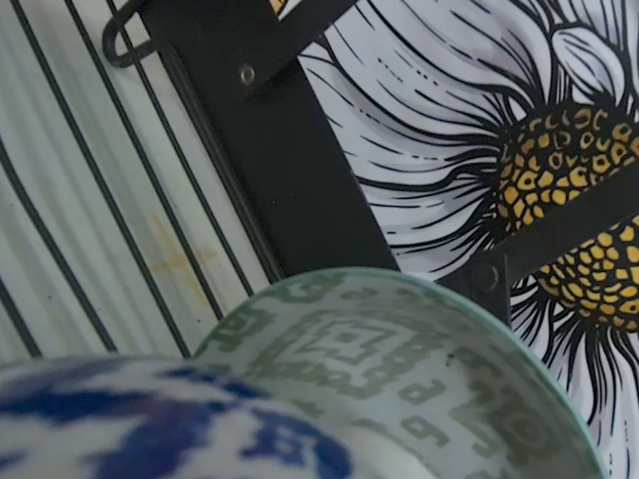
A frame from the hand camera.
Range to point 480,91 in centimetres? Round it.
25
How far does the camera sit from point 88,102 in centimetres? Round it.
21
Work out how far point 282,65 is from point 88,102. [centimetres] Round it.
6
Is point 377,162 less than 48 cm out from the lens? Yes or no?
yes
Tell me the distance from the viewpoint to point 539,10. [centimetres] Round it.
23
Identify the one closer to the camera: point 579,333 or point 414,355.
point 414,355
Work out how far point 539,10 is from point 414,355. [centimetres] Round it.
15
Estimate the camera's range to point 282,65. [centimetres] Round it.
21
